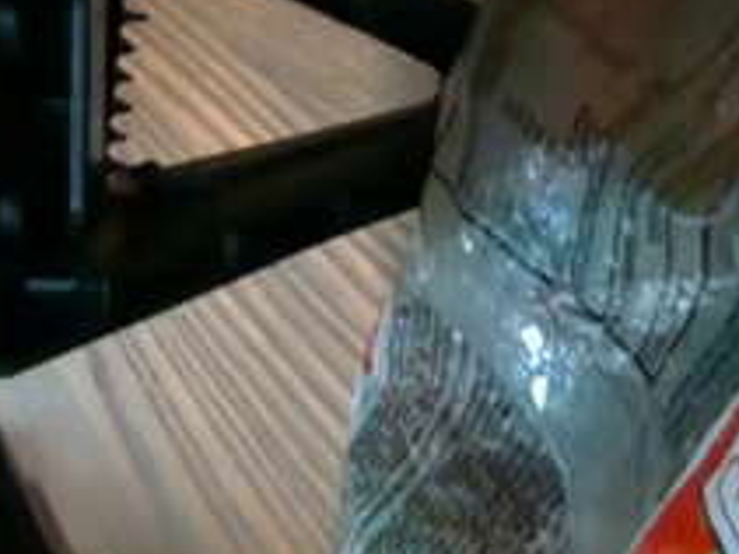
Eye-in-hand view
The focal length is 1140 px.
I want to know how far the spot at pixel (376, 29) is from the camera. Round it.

Around 14 cm.

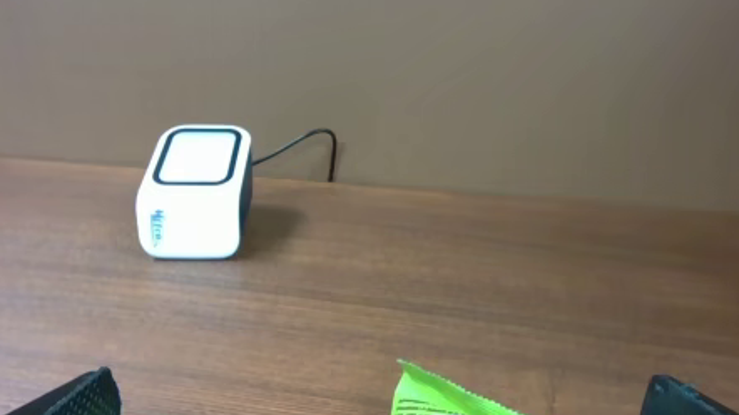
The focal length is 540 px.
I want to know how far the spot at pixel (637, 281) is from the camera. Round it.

Around 47 cm.

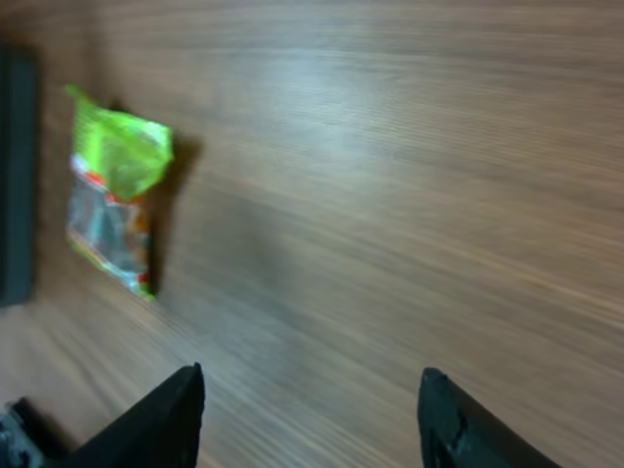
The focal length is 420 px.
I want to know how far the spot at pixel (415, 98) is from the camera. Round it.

Around 25 cm.

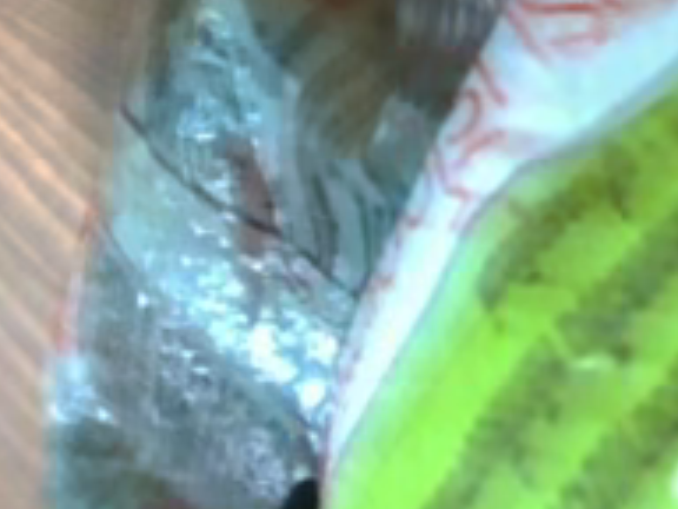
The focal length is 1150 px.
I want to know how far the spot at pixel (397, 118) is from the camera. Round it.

Around 12 cm.

